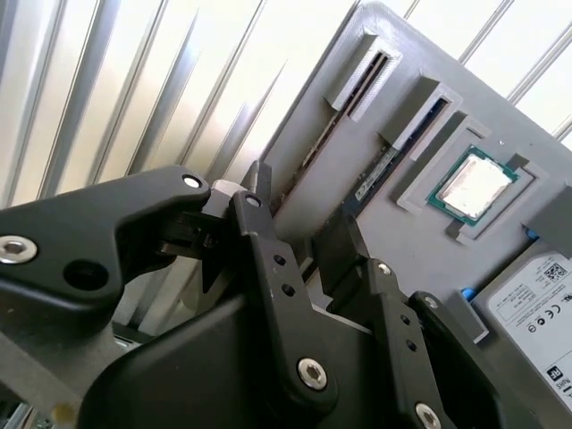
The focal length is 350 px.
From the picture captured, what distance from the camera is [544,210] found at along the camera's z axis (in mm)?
212

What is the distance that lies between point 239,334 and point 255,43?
149 mm

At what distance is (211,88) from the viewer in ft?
0.602

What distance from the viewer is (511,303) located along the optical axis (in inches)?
8.46

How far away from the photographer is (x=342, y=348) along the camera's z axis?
0.081 metres

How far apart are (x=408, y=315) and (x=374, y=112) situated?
0.390 ft

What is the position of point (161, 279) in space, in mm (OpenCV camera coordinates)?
(-84, 44, 239)

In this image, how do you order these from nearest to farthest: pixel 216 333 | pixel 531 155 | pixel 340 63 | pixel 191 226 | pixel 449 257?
pixel 216 333 → pixel 191 226 → pixel 340 63 → pixel 531 155 → pixel 449 257

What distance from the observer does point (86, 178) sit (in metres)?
0.204

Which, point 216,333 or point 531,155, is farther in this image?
point 531,155

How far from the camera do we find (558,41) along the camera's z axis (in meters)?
0.177

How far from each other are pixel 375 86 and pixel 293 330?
0.124 metres

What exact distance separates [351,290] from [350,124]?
0.098 meters

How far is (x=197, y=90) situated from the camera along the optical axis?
183 millimetres

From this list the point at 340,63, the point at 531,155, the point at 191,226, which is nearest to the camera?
the point at 191,226

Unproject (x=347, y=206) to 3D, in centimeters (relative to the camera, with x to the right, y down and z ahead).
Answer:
(3.6, -0.4, 20.2)

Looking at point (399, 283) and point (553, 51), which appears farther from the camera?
point (399, 283)

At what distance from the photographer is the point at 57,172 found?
0.202m

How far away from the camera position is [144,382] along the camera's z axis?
0.178ft

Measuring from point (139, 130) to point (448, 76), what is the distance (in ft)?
0.539

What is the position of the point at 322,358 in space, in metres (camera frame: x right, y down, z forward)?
(0.007, 0.028, 0.067)

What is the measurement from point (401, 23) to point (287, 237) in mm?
129
